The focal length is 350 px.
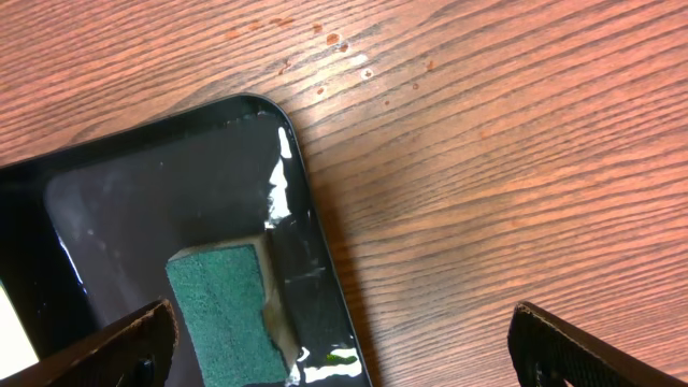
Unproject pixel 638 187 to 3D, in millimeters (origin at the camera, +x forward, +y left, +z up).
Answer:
(222, -191, 3)

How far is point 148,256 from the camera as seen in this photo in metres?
0.232

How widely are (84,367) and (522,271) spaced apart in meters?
0.240

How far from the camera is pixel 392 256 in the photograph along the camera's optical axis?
9.14 inches

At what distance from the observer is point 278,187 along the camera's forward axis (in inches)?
8.75

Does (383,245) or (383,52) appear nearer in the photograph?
(383,52)

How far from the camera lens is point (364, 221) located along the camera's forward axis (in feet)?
0.749

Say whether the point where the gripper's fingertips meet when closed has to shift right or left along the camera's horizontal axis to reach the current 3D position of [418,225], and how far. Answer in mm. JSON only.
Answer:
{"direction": "right", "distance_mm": 51}

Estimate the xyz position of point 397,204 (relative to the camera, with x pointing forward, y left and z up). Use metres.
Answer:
(0.226, -0.037, -0.008)

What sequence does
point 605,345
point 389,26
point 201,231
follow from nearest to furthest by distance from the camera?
point 605,345, point 389,26, point 201,231

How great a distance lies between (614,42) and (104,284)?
0.360 meters

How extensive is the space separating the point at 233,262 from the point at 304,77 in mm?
118

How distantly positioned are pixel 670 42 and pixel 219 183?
0.286 meters

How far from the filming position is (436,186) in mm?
223

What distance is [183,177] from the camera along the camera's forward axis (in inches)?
8.74

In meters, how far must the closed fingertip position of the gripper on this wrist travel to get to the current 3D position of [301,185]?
0.135

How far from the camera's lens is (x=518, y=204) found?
0.737 feet

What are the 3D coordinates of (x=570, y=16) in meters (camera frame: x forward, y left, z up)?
(0.205, -0.136, 0.104)

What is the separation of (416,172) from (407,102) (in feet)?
0.144

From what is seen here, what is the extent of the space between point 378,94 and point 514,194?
0.108 meters

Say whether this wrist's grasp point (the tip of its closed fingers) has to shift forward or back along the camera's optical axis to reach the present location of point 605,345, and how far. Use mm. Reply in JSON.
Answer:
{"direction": "back", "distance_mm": 27}

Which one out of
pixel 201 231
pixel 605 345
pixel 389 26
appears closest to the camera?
pixel 605 345

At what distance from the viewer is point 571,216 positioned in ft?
0.740

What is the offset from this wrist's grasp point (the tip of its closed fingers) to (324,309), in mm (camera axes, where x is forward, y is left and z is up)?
(142, 11, -45)

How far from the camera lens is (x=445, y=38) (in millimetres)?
208

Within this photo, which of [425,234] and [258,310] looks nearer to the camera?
[258,310]

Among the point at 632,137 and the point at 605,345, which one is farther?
the point at 632,137
